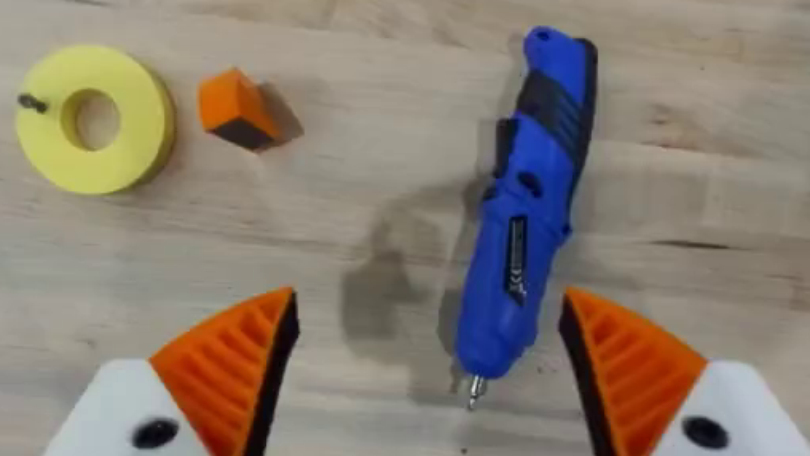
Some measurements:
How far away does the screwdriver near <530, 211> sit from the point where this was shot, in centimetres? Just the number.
32.7
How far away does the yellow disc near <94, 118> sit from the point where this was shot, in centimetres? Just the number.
36.1
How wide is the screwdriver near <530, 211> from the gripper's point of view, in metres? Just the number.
0.053
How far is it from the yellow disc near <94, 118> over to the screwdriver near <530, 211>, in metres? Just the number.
0.272
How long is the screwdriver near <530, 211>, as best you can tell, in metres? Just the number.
0.199
